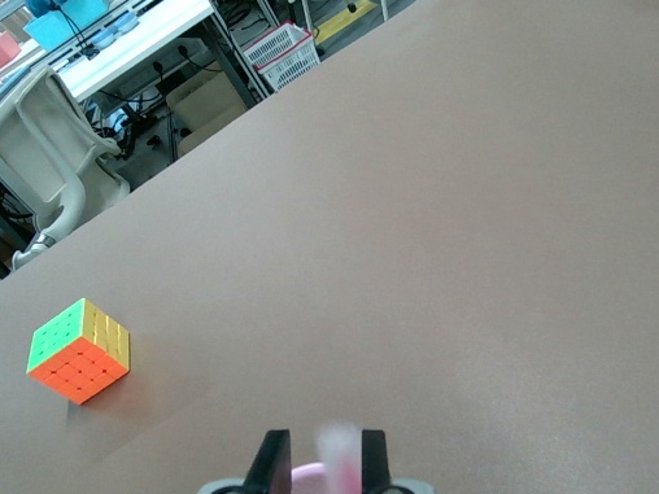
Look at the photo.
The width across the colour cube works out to 8 cm.
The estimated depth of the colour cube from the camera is 44 cm.
